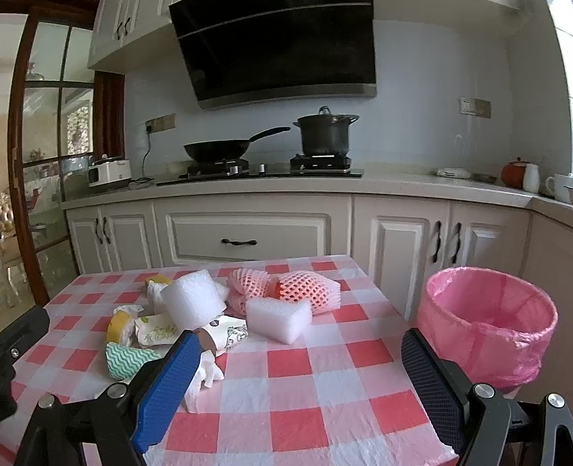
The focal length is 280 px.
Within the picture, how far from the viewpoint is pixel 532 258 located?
60.7 cm

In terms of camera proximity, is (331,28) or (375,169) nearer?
(331,28)

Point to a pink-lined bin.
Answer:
(487, 323)

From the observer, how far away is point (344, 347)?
14.73 inches

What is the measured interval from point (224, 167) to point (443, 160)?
1012 mm

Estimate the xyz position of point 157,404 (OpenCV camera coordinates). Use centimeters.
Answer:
(-4.3, 5.3, 7.0)

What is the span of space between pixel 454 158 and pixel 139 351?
1.42 m

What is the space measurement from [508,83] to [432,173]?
2.313ft

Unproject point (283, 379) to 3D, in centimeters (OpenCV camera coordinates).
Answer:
(-0.6, 18.4, 31.9)

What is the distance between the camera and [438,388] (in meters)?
0.07

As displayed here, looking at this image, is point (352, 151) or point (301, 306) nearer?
point (301, 306)

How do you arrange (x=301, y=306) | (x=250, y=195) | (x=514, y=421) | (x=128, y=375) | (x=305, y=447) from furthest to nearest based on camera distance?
(x=250, y=195), (x=301, y=306), (x=128, y=375), (x=305, y=447), (x=514, y=421)

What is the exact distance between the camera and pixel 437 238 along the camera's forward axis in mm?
748

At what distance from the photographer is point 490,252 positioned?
2.303 ft

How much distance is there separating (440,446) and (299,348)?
0.24 meters

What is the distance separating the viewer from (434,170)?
119.8cm

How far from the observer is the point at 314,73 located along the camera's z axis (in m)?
1.11

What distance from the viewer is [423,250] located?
77.2cm
